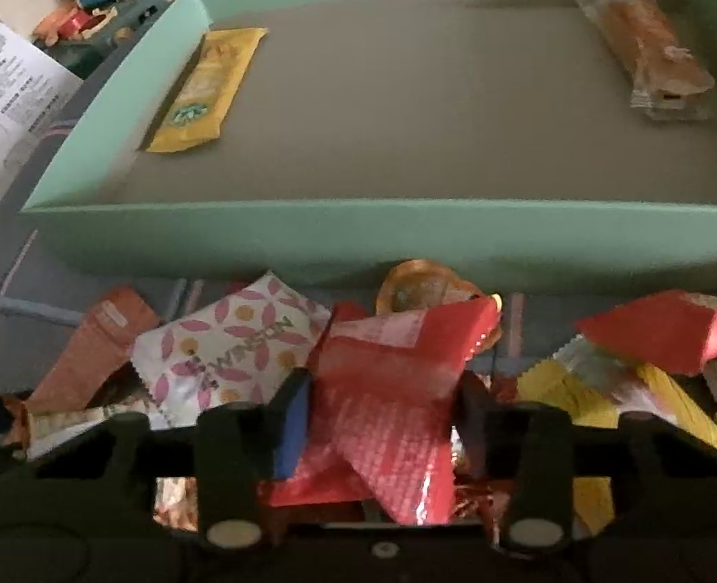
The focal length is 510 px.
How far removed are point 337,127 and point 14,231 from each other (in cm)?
26.0

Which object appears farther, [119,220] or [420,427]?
[119,220]

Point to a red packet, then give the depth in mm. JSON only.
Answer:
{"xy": [398, 396], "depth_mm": 127}

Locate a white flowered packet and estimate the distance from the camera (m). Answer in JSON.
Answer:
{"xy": [224, 355], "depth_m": 0.183}

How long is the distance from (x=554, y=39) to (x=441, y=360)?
255 millimetres

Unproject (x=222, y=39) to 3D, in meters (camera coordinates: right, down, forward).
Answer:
(-0.108, -0.194, 0.355)

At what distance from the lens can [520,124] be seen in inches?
9.86

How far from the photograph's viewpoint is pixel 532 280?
0.195m

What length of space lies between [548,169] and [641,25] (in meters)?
0.111

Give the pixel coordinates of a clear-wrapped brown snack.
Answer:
[649,54]

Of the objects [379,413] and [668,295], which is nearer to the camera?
[379,413]

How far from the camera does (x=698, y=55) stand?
0.244 meters

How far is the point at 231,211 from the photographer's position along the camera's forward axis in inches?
7.64

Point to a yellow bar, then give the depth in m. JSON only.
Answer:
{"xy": [204, 89], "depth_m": 0.320}

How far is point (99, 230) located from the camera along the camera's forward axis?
0.230 metres

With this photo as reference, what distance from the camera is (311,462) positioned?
0.409 feet

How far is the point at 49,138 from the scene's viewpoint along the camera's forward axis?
1.263 feet

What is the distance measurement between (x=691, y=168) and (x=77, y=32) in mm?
807

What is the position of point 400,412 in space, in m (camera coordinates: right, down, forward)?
(0.010, 0.030, 0.125)

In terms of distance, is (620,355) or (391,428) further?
(620,355)

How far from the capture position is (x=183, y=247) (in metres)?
0.227

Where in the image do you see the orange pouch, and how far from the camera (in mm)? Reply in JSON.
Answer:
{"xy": [86, 363], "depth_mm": 228}
